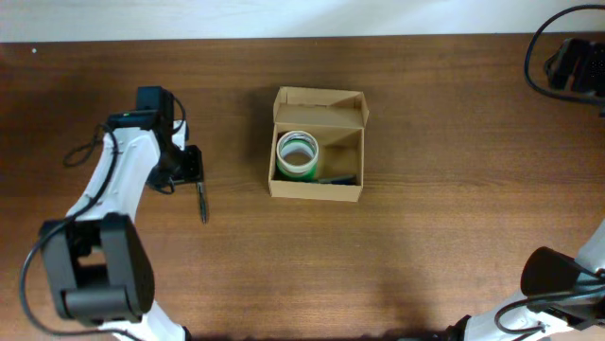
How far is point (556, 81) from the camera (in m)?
0.588
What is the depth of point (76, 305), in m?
0.466
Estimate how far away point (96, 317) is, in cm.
47.4
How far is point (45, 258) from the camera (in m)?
0.451
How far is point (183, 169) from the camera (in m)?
0.785
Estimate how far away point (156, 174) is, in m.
0.788
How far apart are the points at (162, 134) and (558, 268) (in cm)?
53.2
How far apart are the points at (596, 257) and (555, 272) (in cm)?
4.7
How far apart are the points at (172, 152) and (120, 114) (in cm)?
11.5
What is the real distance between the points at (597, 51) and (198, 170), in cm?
63.4
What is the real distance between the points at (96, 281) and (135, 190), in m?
0.119
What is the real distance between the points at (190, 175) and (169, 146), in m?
0.124
